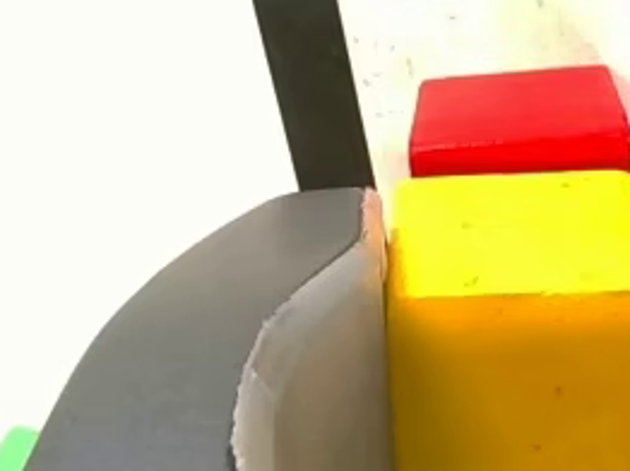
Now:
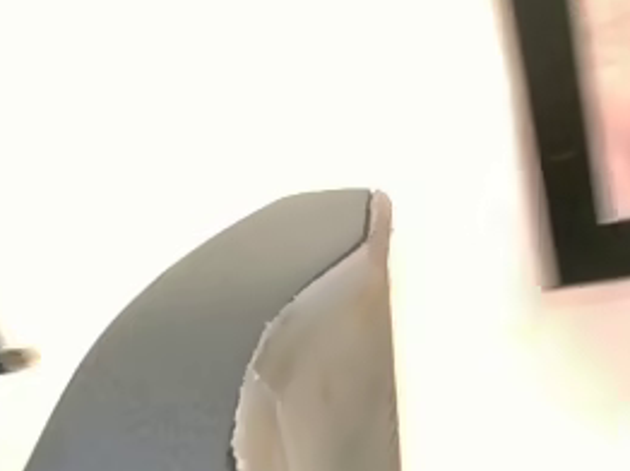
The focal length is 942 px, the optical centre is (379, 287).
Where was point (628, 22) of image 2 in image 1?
[405, 72]
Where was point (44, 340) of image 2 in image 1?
out of view
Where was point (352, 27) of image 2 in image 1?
[111, 65]
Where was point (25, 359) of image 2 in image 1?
out of view
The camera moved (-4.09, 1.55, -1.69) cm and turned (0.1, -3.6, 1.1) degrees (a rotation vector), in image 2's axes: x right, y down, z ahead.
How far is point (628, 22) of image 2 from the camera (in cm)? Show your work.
Same point in image 1: (405, 72)
Lens distortion: small
Without the rotation = (405, 72) rotated by (-0.1, 3.6, -1.1) degrees = (460, 72)
Shift in x = 460 - 628 = -168 px
Pixels from centre = 460 - 379 = 81 px
Depth = (focal length · move right - pixels from centre · move ahead) / shift = (942 · (-4.09) - 81 · (-1.69)) / (-168) = (-3852.78 - (-136.89)) / (-168) = -3715.89 / (-168) = 22.1 cm
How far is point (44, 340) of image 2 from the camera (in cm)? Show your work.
Same point in image 1: out of view, so can't triangulate
Depth ≈ 28.9 cm
